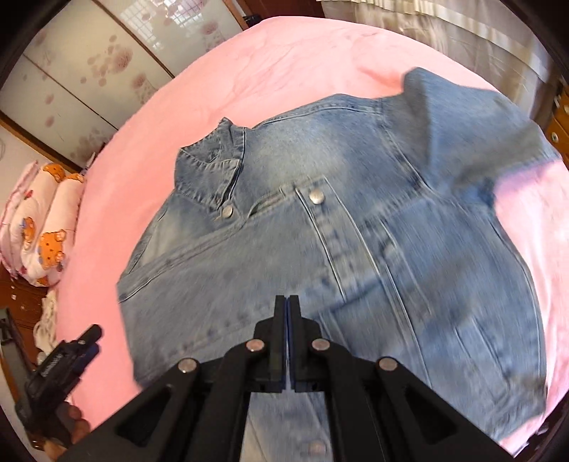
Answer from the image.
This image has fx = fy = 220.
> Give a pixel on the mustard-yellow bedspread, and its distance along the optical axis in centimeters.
No mustard-yellow bedspread visible.
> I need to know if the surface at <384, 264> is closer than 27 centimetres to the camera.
Yes.
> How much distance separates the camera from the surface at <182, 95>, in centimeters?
57.4 centimetres.
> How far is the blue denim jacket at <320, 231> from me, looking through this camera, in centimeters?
21.4 centimetres.
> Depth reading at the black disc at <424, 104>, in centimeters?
Not in view.
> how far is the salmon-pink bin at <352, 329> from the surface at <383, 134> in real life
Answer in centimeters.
Not found.
